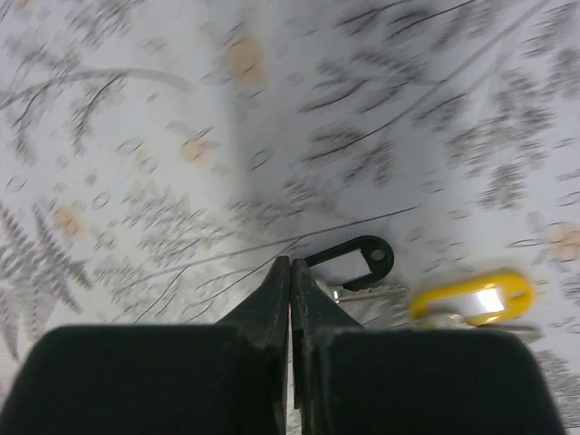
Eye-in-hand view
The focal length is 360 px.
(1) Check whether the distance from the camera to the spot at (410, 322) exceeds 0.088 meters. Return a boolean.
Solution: true
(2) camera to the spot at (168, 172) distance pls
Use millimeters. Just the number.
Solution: 152
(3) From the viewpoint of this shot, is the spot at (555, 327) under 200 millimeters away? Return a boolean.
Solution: true
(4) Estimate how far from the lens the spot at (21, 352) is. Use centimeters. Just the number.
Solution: 20.7
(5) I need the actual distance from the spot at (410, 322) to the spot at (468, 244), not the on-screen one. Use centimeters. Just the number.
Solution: 4.3
